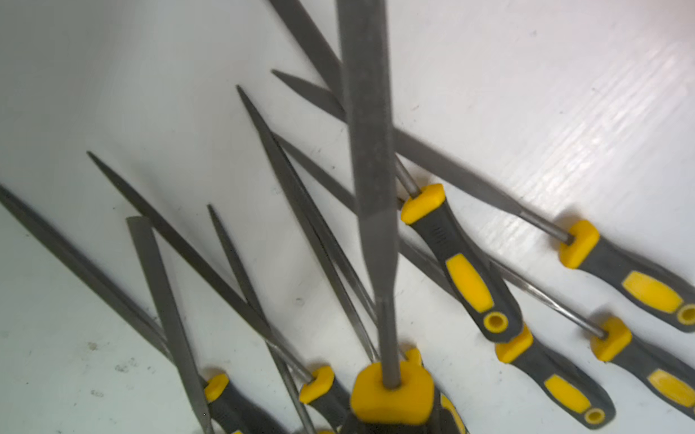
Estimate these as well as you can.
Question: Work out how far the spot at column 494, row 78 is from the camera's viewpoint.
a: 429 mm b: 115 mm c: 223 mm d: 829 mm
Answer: b

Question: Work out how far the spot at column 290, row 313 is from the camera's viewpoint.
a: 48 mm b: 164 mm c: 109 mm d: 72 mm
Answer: b

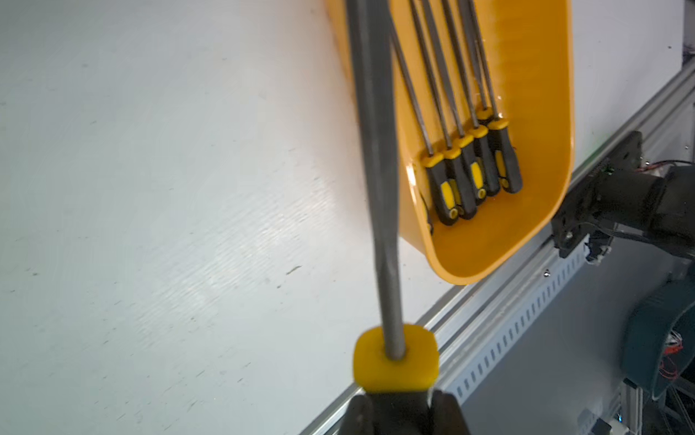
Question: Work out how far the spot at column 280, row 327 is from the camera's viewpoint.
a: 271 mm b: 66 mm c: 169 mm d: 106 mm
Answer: a

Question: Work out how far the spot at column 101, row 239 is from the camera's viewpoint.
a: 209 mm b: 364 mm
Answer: a

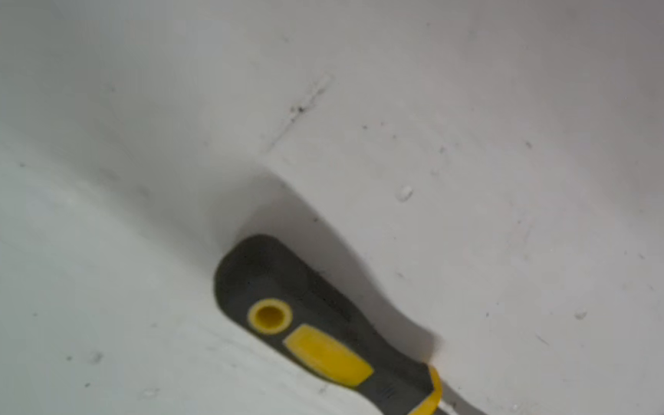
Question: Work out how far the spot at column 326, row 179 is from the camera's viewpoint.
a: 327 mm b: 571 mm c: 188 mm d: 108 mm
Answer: d

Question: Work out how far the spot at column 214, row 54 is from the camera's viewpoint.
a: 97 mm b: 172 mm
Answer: a

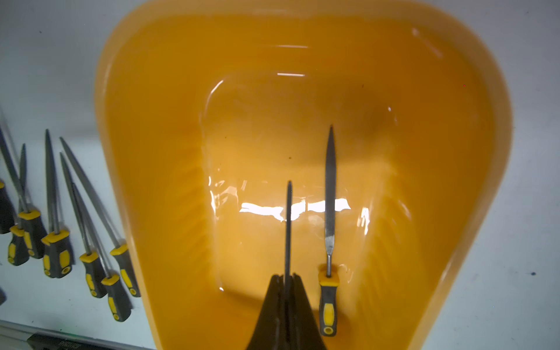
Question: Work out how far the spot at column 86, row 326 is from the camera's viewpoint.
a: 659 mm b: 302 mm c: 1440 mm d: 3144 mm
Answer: b

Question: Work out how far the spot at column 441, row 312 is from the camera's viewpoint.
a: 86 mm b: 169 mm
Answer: b

